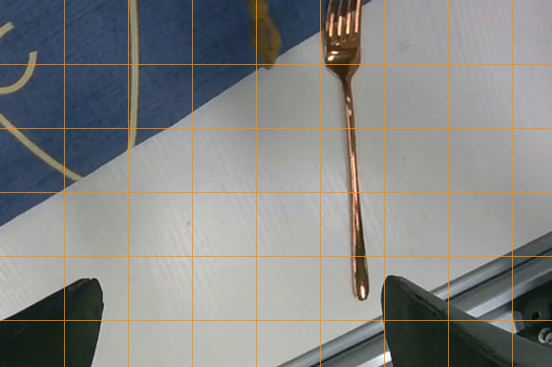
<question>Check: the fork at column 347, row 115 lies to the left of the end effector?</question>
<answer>nope</answer>
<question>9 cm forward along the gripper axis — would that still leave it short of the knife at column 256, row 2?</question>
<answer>yep</answer>
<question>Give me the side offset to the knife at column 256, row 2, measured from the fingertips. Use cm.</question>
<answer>right: 0.8</answer>
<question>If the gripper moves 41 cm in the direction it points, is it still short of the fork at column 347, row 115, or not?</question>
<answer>nope</answer>
